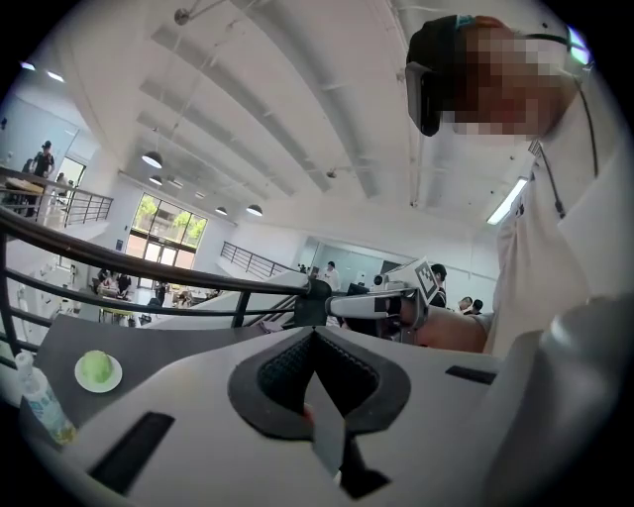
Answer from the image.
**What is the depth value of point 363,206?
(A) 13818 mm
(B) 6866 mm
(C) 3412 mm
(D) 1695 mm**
C

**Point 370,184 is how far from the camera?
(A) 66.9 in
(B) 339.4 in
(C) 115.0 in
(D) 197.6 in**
C

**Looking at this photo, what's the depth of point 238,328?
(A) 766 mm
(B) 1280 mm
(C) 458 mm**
A

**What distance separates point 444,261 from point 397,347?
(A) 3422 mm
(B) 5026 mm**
A

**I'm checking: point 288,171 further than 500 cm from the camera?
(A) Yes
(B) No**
B

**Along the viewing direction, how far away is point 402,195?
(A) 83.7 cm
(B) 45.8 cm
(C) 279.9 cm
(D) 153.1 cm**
C

